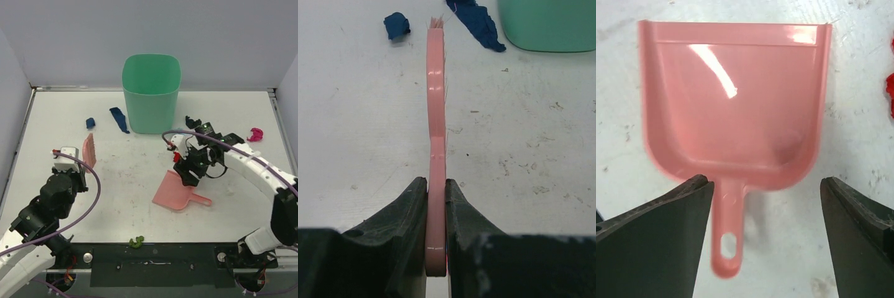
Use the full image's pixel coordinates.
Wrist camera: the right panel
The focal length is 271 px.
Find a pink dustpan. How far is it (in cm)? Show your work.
Position in the image: (739, 105)
Opposite edges: (729, 278), (735, 23)
Size in pixels = √((735 - 729)² + (278 - 23)²) = 255 px
Physical size ≈ 20.8 cm
Depth = focal length · physical size / size in pixels = 271 · 20.8 / 255 = 22.1 cm
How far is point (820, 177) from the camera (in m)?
0.240
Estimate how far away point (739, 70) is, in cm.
21.5
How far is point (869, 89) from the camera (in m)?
0.212
